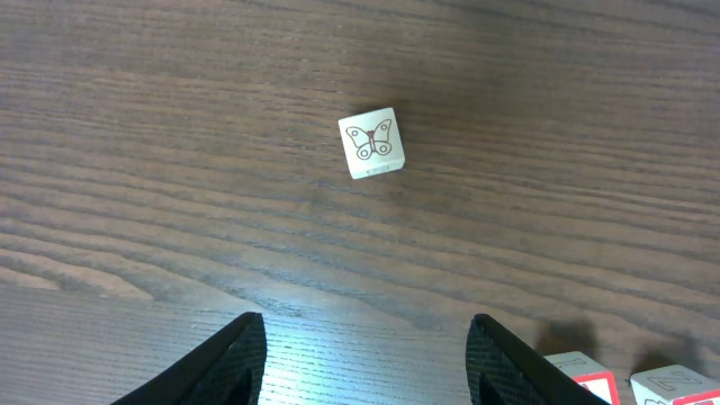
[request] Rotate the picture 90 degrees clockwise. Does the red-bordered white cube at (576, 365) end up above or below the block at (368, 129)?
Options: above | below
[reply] below
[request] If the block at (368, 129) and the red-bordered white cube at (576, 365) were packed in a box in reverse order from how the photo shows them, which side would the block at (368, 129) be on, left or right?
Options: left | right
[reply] right
